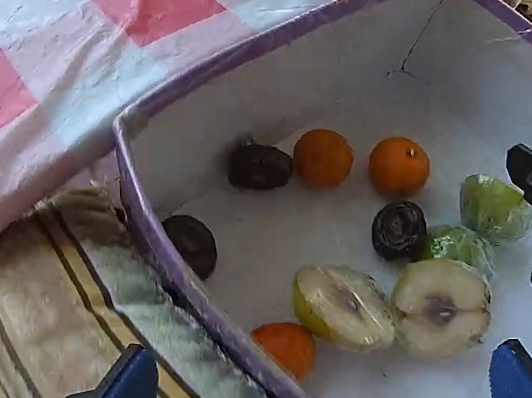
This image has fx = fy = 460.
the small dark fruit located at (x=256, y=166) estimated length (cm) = 4
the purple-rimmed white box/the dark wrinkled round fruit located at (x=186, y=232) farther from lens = purple-rimmed white box
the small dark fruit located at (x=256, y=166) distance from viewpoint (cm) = 29
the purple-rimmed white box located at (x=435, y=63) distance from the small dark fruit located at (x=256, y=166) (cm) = 20
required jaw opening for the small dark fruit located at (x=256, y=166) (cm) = 3
